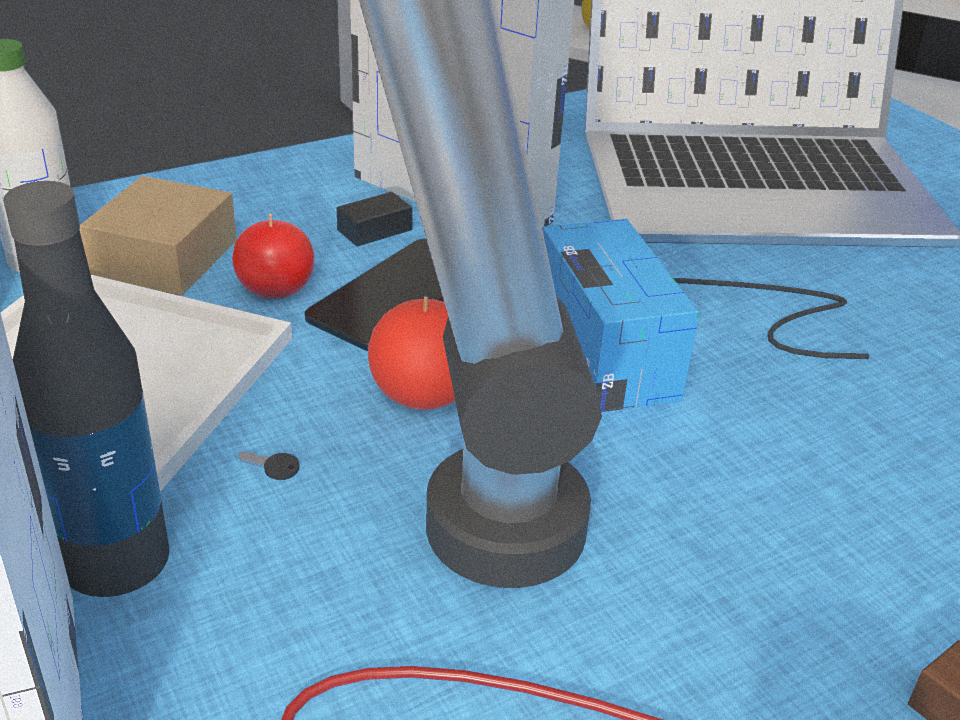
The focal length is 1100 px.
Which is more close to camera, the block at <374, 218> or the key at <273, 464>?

the key

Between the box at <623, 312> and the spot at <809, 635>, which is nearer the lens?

the spot at <809, 635>

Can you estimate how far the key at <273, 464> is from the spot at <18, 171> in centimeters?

31.9 centimetres

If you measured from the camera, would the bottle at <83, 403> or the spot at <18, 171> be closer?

the bottle at <83, 403>

